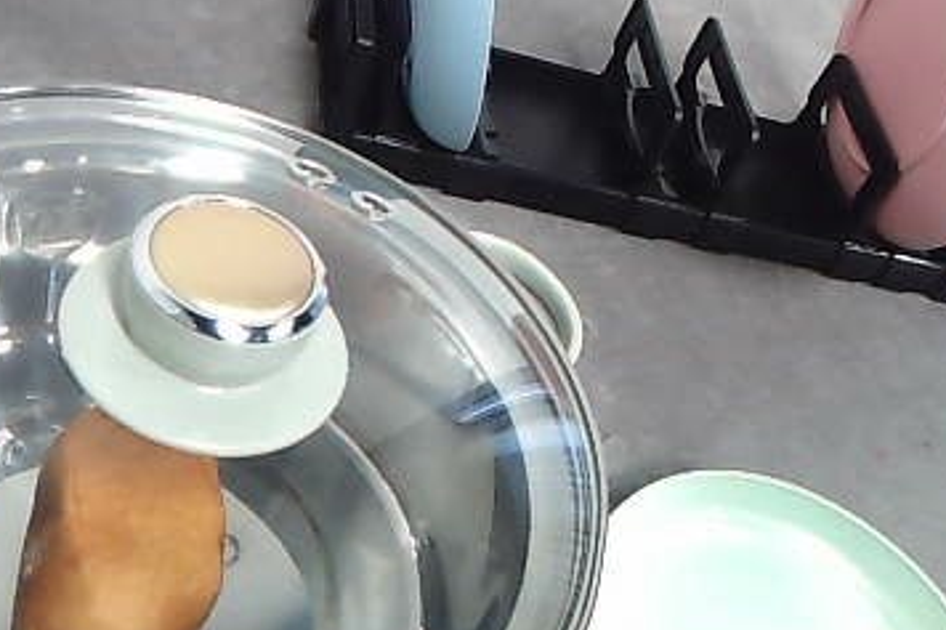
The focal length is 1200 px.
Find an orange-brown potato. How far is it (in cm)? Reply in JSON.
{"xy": [120, 575], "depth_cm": 32.7}
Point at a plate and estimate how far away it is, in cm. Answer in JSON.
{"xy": [745, 602], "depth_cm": 54.1}
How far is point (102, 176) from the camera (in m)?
0.385
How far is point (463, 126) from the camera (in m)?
0.593
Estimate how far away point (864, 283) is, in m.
0.733
